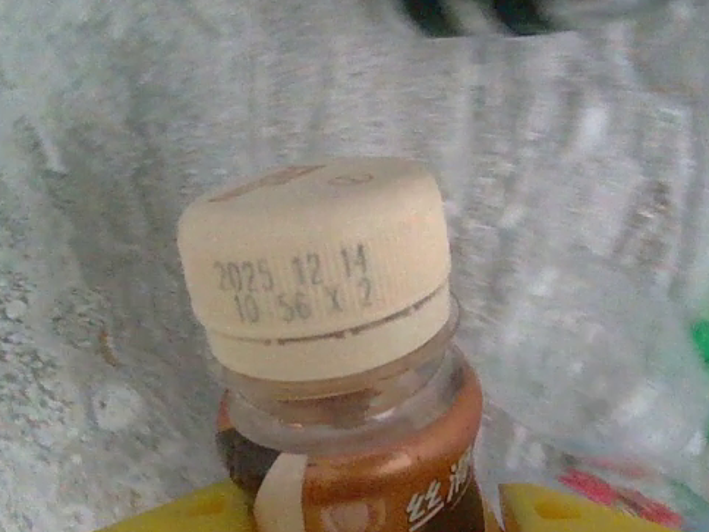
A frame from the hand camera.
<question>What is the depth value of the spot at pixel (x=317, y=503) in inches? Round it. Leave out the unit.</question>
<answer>3</answer>
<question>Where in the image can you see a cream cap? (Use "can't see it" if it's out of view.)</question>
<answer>(x=318, y=289)</answer>
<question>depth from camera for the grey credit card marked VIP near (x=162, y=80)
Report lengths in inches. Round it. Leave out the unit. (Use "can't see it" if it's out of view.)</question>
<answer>can't see it</answer>
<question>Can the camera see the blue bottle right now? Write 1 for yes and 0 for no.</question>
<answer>0</answer>
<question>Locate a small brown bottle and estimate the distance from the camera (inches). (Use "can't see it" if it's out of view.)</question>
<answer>(x=353, y=523), 3 inches</answer>
